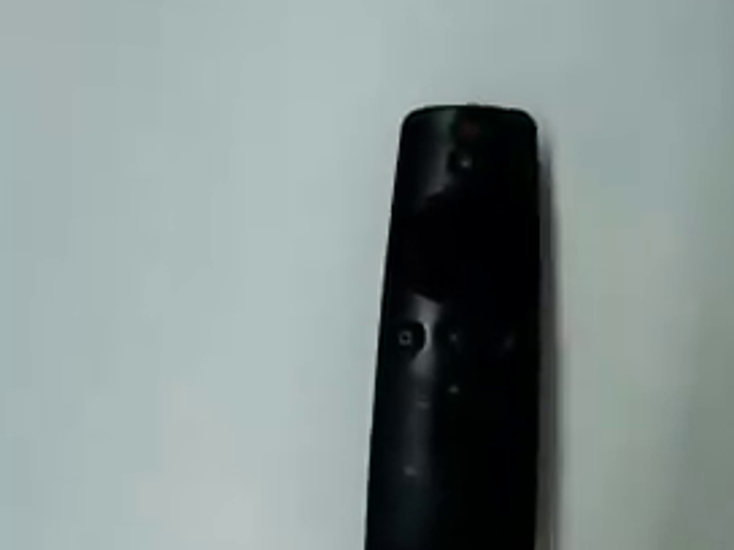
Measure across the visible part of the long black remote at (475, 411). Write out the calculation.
True size ≈ 3.4 cm
Edge pixels: (376, 405), (537, 416)
Apparent size = √((537 - 376)² + (416 - 405)²) = 161 px
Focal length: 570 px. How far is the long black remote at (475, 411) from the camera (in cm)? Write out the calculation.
Distance = focal length × true size / apparent size = 570 × 3.4 / 161 = 12.0 cm
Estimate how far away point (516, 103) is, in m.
0.16
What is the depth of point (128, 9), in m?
0.18
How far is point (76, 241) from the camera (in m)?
0.16
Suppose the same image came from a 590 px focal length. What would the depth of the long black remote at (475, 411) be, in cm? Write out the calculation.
Distance = focal length × true size / apparent size = 590 × 3.4 / 161 = 12.5 cm
